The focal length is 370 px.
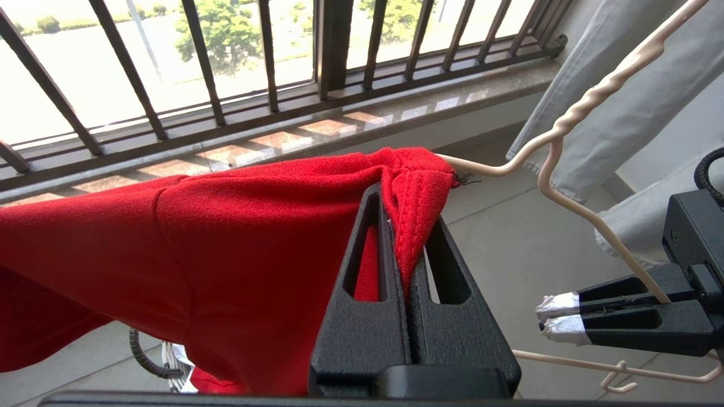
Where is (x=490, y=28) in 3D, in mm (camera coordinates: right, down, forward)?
(357, -512, 1029)

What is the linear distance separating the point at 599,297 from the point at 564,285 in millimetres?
1077

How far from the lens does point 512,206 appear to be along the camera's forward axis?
50.19 inches

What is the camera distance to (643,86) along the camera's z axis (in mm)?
585

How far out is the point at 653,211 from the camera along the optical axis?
63.8cm

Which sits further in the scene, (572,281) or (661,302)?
(572,281)

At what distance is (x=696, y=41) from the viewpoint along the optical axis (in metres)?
0.511

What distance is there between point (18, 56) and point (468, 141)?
1.184 m

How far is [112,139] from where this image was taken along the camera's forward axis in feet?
2.571

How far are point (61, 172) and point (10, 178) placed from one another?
0.256ft

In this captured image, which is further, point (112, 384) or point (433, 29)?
point (433, 29)

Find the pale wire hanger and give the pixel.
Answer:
[572,112]

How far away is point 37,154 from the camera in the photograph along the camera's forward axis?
2.400 ft

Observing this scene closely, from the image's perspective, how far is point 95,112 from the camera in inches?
29.70

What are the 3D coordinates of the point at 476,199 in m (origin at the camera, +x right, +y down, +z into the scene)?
(0.388, -0.035, 1.268)

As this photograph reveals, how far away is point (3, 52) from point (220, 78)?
35.2 centimetres

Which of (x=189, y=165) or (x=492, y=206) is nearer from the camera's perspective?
(x=189, y=165)

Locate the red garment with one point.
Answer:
(169, 249)

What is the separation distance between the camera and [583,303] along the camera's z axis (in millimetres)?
208
